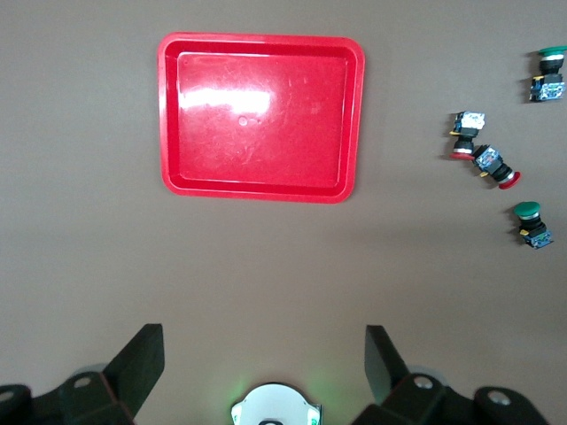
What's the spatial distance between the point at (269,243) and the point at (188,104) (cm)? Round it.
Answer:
Roughly 29cm.
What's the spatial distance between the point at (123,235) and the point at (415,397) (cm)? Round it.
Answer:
Roughly 66cm.
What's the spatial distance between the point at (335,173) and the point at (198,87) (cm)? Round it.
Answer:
Roughly 28cm.
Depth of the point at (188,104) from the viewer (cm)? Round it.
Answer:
About 59cm from the camera.
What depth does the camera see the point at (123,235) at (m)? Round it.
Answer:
That's 0.66m.
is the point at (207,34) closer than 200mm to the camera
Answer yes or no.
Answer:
no
